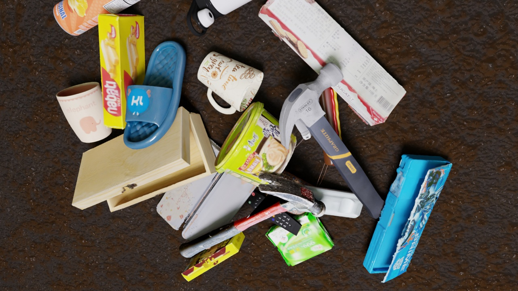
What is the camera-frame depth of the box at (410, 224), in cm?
67.9
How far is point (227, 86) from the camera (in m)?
0.643
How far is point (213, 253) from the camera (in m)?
0.794
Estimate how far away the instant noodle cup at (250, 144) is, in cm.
66.7
